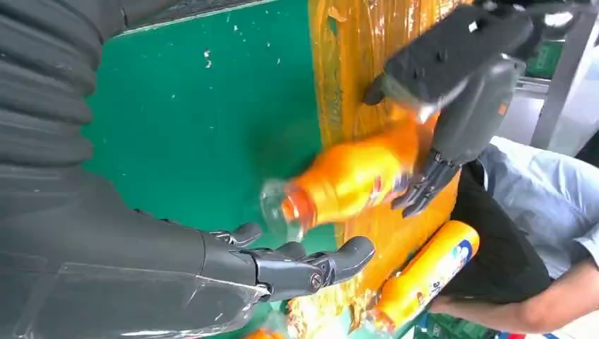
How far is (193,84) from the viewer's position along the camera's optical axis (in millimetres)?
227

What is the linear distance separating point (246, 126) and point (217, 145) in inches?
1.19

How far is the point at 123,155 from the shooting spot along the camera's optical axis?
214mm

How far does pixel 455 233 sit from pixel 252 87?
48.6 cm

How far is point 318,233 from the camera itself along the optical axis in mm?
393

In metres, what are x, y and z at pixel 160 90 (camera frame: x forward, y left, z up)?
(0.214, 0.098, 0.058)

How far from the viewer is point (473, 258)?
61.1 centimetres

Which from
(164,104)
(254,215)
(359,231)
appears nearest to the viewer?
(164,104)

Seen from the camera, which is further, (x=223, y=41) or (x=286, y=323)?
(x=286, y=323)

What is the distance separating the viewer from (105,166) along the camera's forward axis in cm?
20.9

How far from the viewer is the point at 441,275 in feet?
1.766

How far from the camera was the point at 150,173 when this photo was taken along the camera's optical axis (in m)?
0.231

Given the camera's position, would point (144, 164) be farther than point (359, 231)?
No

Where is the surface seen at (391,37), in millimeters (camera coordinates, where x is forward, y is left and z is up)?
(337, -101, 149)

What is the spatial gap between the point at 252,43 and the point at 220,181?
11.9 cm

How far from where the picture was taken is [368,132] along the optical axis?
0.372m

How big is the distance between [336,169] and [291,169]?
0.058 meters

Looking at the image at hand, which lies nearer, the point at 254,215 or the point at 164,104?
the point at 164,104

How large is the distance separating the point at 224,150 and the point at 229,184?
1.36 inches

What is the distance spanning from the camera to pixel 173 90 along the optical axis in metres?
0.220

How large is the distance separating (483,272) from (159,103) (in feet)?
2.128

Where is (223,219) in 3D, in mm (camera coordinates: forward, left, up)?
(290, 72, -46)

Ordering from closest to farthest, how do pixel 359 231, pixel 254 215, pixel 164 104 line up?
1. pixel 164 104
2. pixel 254 215
3. pixel 359 231
